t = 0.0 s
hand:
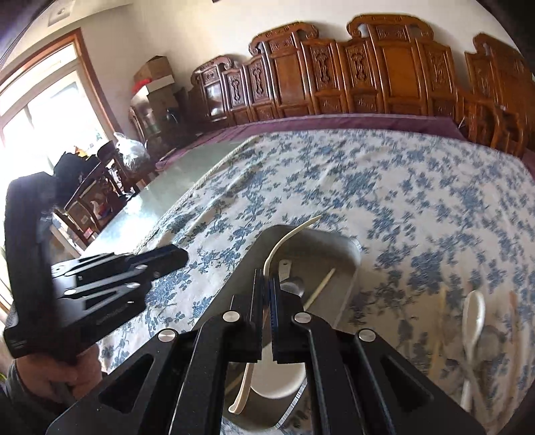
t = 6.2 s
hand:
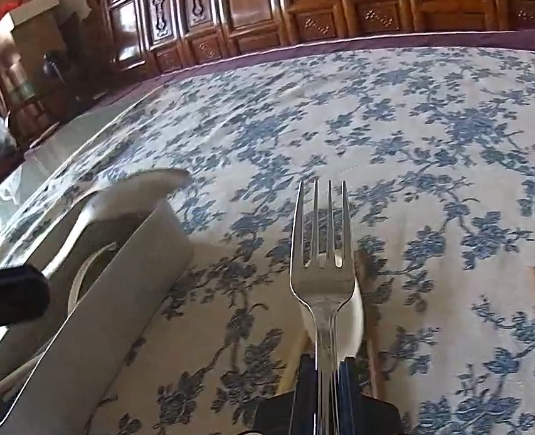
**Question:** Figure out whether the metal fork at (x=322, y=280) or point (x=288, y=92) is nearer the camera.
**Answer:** metal fork at (x=322, y=280)

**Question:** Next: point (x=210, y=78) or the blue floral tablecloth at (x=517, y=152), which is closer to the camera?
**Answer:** blue floral tablecloth at (x=517, y=152)

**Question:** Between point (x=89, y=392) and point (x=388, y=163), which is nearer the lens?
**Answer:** point (x=89, y=392)

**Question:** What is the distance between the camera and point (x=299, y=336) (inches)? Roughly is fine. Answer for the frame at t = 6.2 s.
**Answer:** 8

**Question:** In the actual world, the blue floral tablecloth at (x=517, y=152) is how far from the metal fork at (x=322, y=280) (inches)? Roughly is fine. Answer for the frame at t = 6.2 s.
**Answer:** 9

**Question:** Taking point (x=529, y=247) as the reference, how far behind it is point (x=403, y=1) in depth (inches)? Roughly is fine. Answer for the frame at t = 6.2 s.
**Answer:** 33

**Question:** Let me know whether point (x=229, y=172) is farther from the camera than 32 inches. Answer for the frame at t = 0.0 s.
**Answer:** Nope

